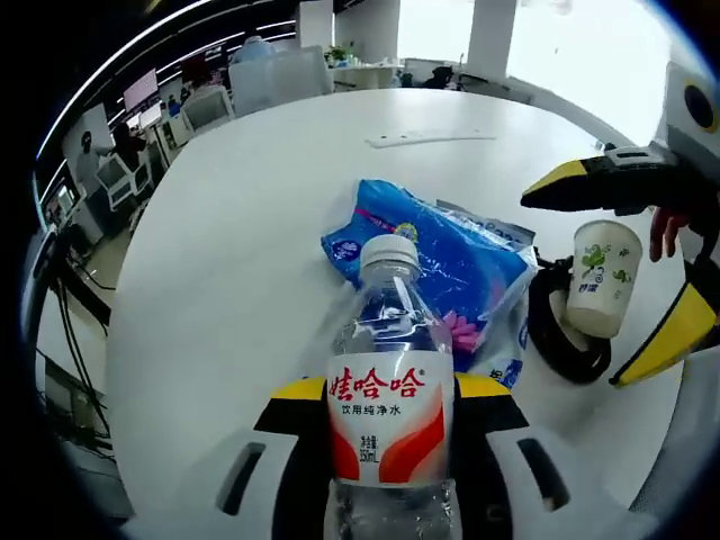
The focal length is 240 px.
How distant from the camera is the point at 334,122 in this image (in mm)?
422

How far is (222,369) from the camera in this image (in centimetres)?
13.4

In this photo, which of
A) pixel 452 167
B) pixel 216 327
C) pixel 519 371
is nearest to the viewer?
pixel 519 371

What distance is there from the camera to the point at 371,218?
0.178 metres

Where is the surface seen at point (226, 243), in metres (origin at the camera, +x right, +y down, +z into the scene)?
(-0.160, -0.034, 0.207)

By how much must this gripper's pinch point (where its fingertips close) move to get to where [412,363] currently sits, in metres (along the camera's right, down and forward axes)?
(0.013, -0.021, -0.047)

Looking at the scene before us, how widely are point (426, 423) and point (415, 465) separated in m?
0.016

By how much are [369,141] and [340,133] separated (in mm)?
73

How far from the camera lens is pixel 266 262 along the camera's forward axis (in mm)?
192

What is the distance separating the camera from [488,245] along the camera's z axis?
139 mm

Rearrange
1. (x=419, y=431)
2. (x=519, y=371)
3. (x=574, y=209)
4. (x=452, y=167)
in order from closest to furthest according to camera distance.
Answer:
(x=419, y=431) < (x=574, y=209) < (x=519, y=371) < (x=452, y=167)

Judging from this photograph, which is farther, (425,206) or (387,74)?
(387,74)

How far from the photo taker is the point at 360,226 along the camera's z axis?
18.0 centimetres

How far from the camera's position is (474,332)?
0.126 metres

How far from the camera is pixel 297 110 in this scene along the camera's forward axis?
51.9 centimetres

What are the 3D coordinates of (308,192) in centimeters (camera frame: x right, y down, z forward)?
(-8.4, -9.7, 25.4)

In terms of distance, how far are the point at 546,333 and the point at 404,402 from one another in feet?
0.436

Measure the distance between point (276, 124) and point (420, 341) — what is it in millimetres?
602

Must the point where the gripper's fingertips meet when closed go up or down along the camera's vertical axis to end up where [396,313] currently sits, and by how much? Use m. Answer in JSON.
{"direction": "up", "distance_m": 0.036}

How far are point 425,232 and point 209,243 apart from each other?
0.222 metres

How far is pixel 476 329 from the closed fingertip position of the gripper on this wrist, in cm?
6.0

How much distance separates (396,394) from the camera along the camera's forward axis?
71 mm

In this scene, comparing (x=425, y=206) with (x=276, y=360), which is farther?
(x=425, y=206)

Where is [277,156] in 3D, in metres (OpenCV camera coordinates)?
(-0.169, -0.193, 0.322)

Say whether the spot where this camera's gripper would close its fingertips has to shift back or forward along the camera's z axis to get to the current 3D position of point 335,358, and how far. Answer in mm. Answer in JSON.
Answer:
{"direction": "back", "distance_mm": 35}

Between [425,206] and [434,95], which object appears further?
[434,95]

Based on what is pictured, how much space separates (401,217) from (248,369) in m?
0.154
